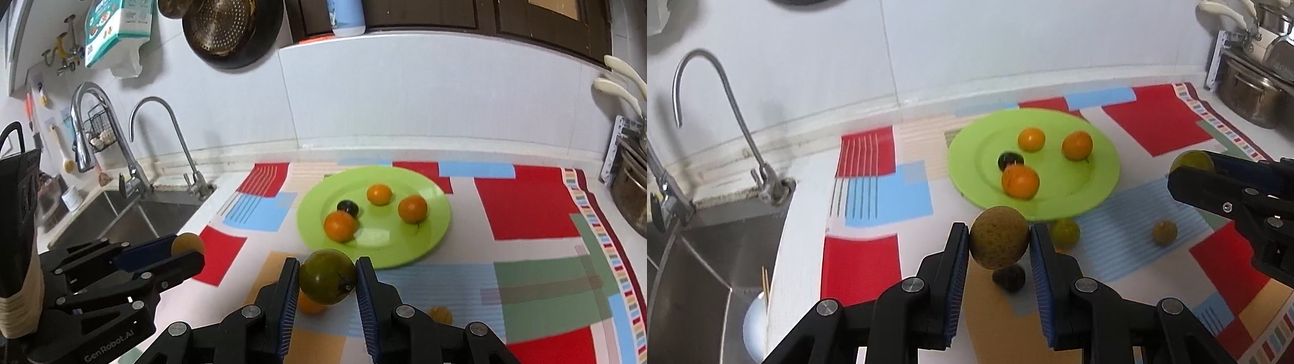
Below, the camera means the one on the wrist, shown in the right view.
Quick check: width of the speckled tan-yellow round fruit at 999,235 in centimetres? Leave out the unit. 2.3
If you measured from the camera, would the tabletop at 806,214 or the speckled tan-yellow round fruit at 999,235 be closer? speckled tan-yellow round fruit
